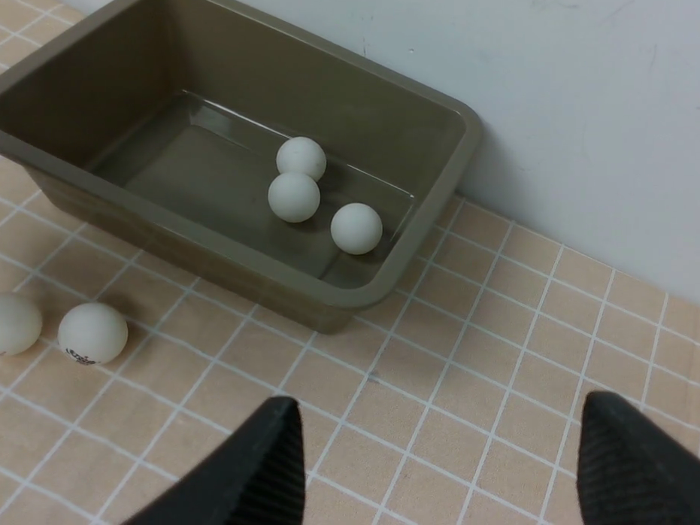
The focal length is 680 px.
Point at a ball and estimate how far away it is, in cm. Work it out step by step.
Position in the image: (6, 315)
Endpoints: (0, 294), (10, 354)
Size in the image = √((10 − 0)² + (354 − 294)²) = 61 px
Actual size ≈ 3.8 cm
Depth = focal length × actual size ÷ size in the image = 680 × 3.8 ÷ 61 = 42.4 cm
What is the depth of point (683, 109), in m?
0.48
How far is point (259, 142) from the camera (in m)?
0.61
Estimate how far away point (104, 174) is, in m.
0.55
